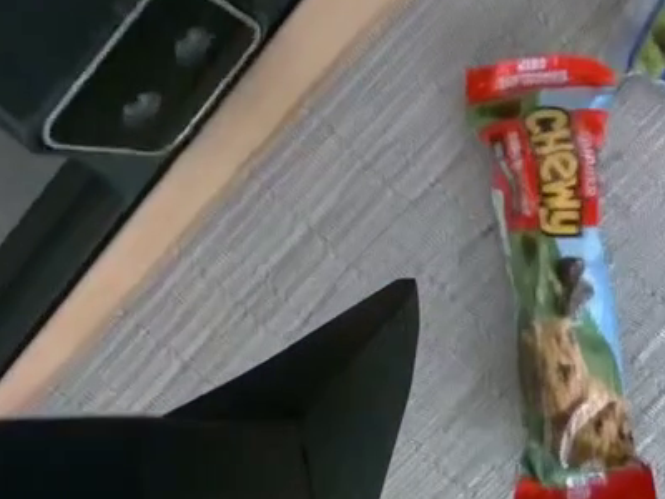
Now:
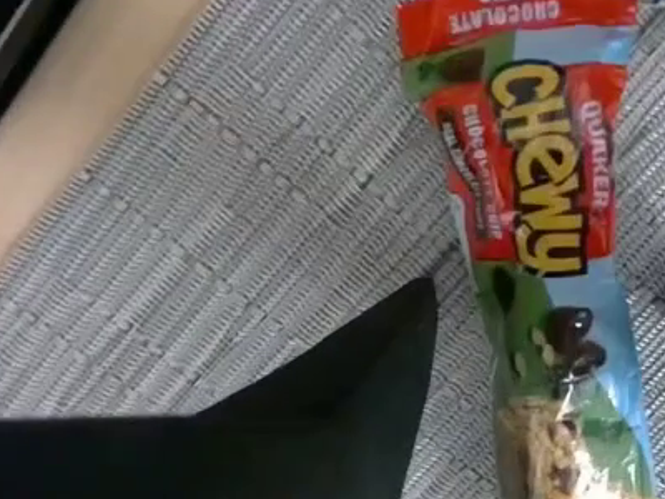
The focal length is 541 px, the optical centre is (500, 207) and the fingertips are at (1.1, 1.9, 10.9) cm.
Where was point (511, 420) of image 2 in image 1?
[531, 336]
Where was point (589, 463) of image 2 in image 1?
[581, 362]
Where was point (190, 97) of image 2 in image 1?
[322, 125]
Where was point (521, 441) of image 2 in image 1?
[539, 349]
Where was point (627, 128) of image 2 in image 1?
[608, 151]
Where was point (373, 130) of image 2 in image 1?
[441, 148]
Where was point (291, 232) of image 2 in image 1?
[382, 213]
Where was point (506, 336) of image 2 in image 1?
[530, 278]
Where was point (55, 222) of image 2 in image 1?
[223, 207]
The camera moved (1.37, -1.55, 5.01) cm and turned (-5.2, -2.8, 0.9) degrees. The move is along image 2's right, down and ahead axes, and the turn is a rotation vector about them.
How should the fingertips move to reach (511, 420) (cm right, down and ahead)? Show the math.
In image 1: (531, 336)
Lens distortion: small
With the camera's turn undone = (531, 336) rotated by (5.2, 2.8, -0.9) degrees = (558, 285)
Disparity in y = 285 - 420 = -135 px
Pixels from centre = 285 - 207 = 78 px
Depth = (focal length * move down - pixels from centre * move ahead) / disparity = (541 * (-1.55) - 78 * 5.01) / (-135) = (-838.55 - 390.78) / (-135) = -1229.33 / (-135) = 9.1 cm
Right of the camera = (x - centre x) * depth / focal length = (511 - 500) * 9.1 / 541 = 0.2 cm
Down from the camera = (y - centre y) * depth / focal length = (420 - 207) * 9.1 / 541 = 3.6 cm
From the fingertips = (right, down, depth) - fingertips = (0.2, 3.6, 9.1) - (1.1, 1.9, 10.9) = (-0.9, 1.7, -1.8) cm
Between the fingers? maybe
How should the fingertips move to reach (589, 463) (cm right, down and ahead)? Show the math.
In image 1: (581, 362)
Lens distortion: small
With the camera's turn undone = (581, 362) rotated by (5.2, 2.8, -0.9) degrees = (608, 310)
Disparity in y = 310 - 463 = -153 px
Pixels from centre = 310 - 207 = 103 px
Depth = (focal length * move down - pixels from centre * move ahead) / disparity = (541 * (-1.55) - 103 * 5.01) / (-153) = (-838.55 - 516.03) / (-153) = -1354.58 / (-153) = 8.9 cm
Right of the camera = (x - centre x) * depth / focal length = (589 - 500) * 8.9 / 541 = 1.5 cm
Down from the camera = (y - centre y) * depth / focal length = (463 - 207) * 8.9 / 541 = 4.2 cm
From the fingertips = (right, down, depth) - fingertips = (1.5, 4.2, 8.9) - (1.1, 1.9, 10.9) = (0.4, 2.3, -2.0) cm
Between the fingers? maybe
